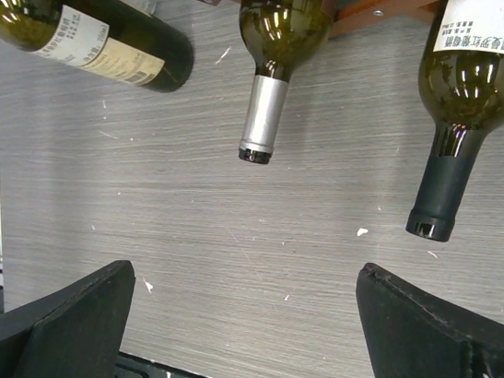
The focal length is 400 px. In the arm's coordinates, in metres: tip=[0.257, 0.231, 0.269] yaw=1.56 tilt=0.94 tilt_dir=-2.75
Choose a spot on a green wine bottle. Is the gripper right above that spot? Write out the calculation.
Green wine bottle: pixel (89, 33)
Spot straight below the gripper: (376, 233)
Offset right in the picture ≈ -0.203 m
Offset up in the picture ≈ 0.170 m
Picture right, in the arm's axes = (cos(yaw), sin(yaw)) = (cos(1.56), sin(1.56)) = (0.011, 1.000)
Picture up, in the arm's axes = (-sin(yaw), cos(yaw)) = (-1.000, 0.011)
Move = offset right × picture right + offset up × picture up = -0.203 × (0.011, 1.000) + 0.170 × (-1.000, 0.011) = (-0.172, -0.201) m
New position = tip + move = (0.257, 0.231) + (-0.172, -0.201) = (0.085, 0.030) m
Distance to move = √((-0.172)² + (-0.201)²) = 0.265 m
Lined up (within 0.02 m)? 0.265 ≥ 0.02, so no
